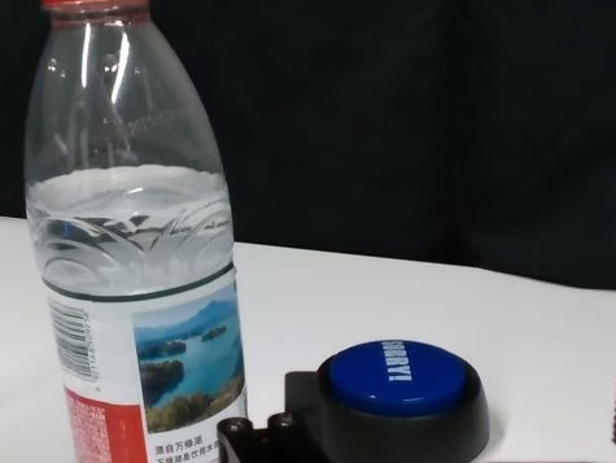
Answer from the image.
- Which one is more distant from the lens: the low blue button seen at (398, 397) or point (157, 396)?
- the low blue button seen at (398, 397)
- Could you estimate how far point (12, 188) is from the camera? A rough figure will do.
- 73 cm
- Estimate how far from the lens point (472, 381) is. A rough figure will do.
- 37 cm
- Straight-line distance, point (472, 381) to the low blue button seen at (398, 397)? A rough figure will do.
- 4 cm
